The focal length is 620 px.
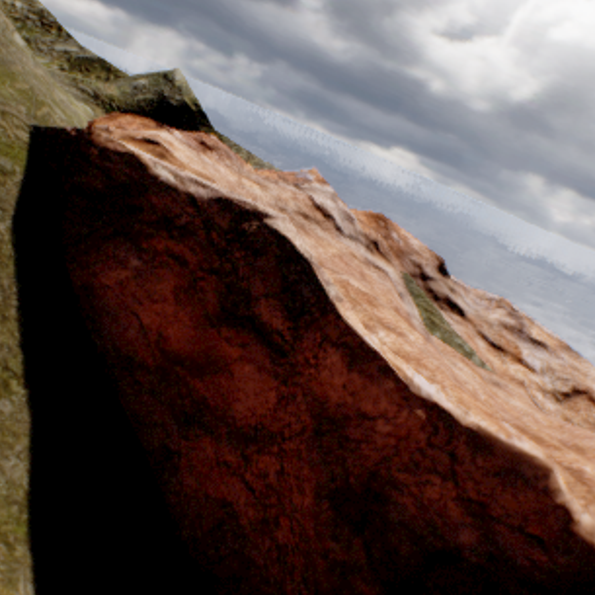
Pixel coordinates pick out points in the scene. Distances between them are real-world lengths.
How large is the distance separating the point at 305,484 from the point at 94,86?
3052cm

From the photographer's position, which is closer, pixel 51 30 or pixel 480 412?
pixel 480 412

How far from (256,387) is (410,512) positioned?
624 cm

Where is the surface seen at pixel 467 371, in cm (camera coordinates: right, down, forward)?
(780, 343, 2997)

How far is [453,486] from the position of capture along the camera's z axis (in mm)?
20170

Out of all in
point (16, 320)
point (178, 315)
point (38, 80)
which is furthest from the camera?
point (38, 80)

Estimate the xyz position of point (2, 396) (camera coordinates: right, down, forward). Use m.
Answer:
(-8.13, 2.73, 16.58)

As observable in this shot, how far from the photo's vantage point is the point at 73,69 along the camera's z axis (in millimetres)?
44618

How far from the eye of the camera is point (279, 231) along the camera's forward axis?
19897 mm

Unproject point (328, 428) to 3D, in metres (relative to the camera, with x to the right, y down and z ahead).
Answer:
(0.88, 3.93, 19.07)

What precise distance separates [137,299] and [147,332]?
3.65 ft

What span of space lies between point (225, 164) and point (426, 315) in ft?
44.7

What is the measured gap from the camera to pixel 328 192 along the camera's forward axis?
32.2 meters

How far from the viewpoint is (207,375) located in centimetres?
1966

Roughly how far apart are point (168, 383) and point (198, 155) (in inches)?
442

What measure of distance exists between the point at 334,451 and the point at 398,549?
11.7 ft

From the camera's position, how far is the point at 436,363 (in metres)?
22.5

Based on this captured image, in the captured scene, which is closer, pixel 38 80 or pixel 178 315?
pixel 178 315

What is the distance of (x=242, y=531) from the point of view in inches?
712

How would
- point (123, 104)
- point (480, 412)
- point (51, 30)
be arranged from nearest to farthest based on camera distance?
point (480, 412), point (123, 104), point (51, 30)

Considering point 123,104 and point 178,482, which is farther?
point 123,104

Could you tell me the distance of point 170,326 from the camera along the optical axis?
19.5m

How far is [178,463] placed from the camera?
19219mm
